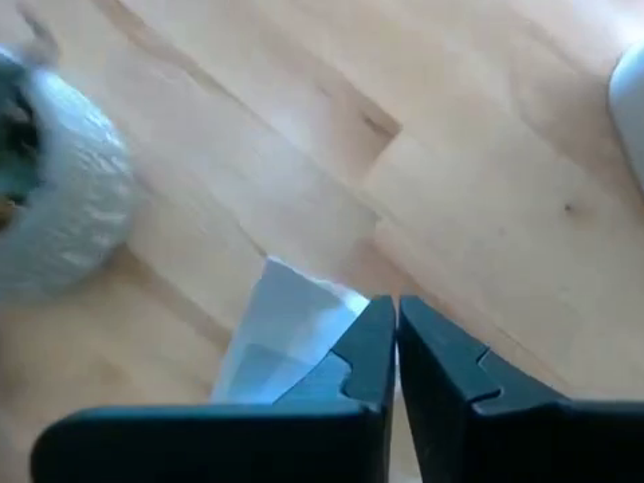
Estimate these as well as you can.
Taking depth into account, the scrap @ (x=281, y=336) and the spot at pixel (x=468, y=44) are one hundred eighty millimetres apart.
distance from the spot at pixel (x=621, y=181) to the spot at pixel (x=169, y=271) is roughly two hundred thirty-six millimetres
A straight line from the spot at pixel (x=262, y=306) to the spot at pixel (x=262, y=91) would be one hundred seven millimetres long.
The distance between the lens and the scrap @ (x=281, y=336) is two hundred eight millimetres.
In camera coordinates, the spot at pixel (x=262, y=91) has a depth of two hundred twenty-three millimetres.
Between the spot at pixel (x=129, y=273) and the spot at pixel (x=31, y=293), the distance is forty-one millimetres.
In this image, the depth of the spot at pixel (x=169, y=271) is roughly two hundred twelve millimetres.
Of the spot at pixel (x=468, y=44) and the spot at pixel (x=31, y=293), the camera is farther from the spot at pixel (x=468, y=44).
